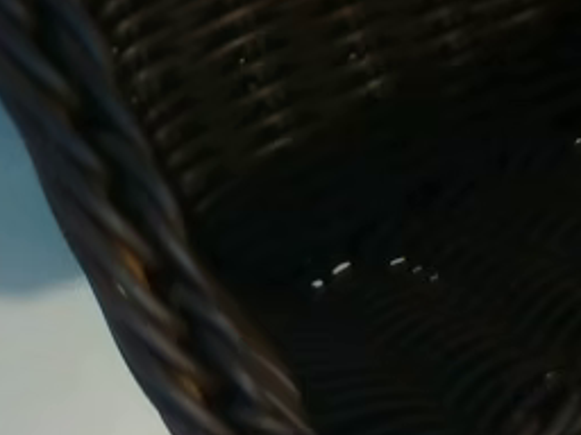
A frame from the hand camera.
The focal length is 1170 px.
| pixel of the basket | (114, 177) |
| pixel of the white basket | not found |
